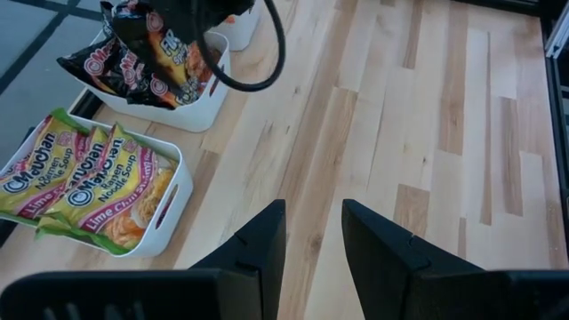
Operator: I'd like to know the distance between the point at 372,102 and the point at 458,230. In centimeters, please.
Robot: 23.5 centimeters
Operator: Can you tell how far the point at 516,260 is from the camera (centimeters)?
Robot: 37.7 centimeters
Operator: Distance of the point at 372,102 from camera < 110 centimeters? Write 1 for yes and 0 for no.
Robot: 1
